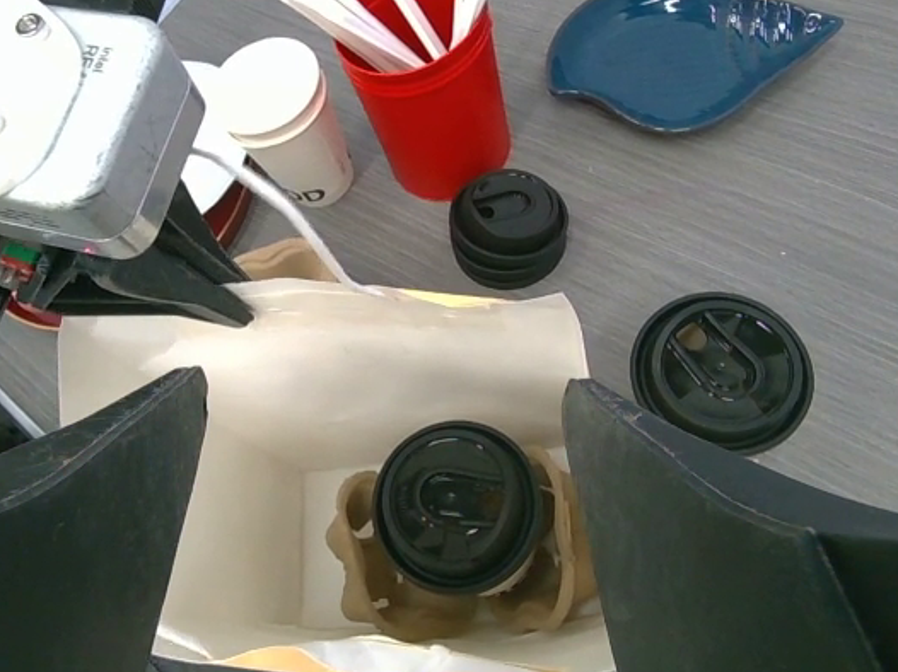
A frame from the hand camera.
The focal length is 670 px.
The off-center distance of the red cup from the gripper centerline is 1.3 inches to the right.
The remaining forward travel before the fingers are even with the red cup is 12.9 inches.
